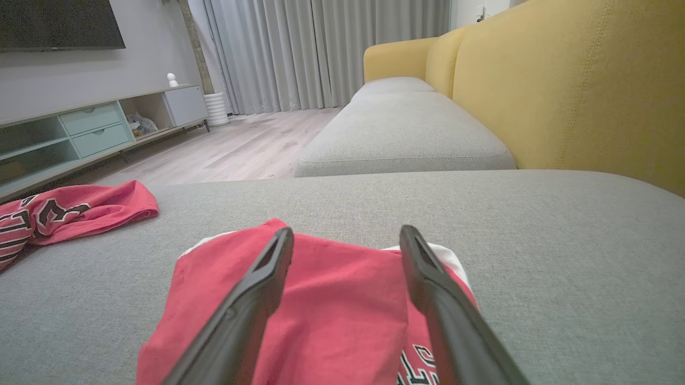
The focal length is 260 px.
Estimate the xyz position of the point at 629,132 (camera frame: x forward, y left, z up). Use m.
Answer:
(0.459, -0.526, 0.150)

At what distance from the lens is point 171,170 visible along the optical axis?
1.840m

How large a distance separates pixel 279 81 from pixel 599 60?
3730 mm

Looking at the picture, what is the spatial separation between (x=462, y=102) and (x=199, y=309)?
1363 mm

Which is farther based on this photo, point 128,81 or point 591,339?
point 128,81

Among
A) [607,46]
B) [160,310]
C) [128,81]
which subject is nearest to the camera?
[160,310]

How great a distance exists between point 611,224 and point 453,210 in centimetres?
15.9

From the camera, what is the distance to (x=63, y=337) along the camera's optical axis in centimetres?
20.5

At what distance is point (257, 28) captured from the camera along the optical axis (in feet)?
10.829

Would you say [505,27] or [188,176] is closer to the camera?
[505,27]

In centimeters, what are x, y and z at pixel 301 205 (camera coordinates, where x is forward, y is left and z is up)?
(35.1, 5.5, 1.2)

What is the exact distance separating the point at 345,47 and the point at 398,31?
65.0 cm

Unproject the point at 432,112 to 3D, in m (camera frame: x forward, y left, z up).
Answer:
(0.897, -0.306, 0.346)

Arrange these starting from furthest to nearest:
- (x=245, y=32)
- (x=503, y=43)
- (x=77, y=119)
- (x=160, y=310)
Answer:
(x=245, y=32) → (x=77, y=119) → (x=503, y=43) → (x=160, y=310)

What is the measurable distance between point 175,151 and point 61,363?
2582 mm

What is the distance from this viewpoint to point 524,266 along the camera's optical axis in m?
0.224

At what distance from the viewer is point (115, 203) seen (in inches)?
15.62

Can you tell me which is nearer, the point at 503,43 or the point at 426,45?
the point at 503,43

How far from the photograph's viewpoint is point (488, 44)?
89.4 centimetres

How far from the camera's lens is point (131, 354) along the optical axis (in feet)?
0.616

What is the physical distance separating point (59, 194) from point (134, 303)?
27.8 centimetres

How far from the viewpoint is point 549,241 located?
0.249 metres

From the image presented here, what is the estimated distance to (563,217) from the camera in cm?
28.1
